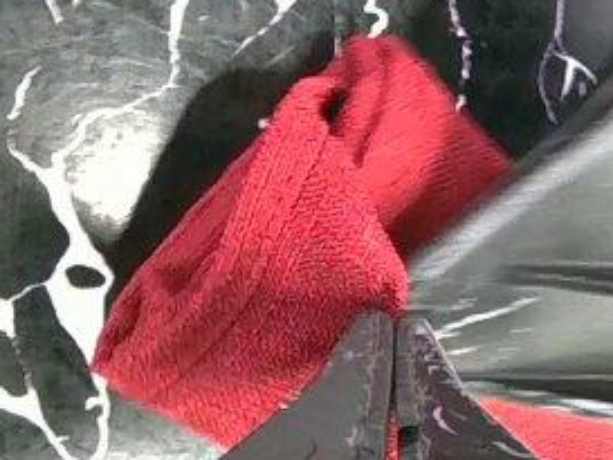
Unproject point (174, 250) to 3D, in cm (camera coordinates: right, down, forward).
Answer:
(-2.2, 0.3, 15.1)

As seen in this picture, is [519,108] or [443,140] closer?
[443,140]

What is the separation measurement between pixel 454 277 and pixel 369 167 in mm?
24

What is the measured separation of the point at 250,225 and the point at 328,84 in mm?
29

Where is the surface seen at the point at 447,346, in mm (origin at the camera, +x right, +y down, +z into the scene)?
(24, 20, 147)

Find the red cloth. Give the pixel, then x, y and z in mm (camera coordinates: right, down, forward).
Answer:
(279,243), at (-4, 2, 144)

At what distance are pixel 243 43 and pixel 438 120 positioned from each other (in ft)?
0.132

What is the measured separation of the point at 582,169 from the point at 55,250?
9.2 cm

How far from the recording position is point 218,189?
6.14 inches

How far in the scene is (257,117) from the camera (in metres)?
0.171

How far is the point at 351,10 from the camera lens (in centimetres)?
17.6

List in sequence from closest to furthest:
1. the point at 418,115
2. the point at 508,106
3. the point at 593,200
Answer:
the point at 593,200
the point at 418,115
the point at 508,106

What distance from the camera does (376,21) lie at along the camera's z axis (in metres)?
0.178

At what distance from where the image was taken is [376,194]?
15.2cm

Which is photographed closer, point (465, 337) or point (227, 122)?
point (465, 337)

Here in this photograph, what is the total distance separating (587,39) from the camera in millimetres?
199

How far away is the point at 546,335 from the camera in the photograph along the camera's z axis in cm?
14.5

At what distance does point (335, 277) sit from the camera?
144 mm
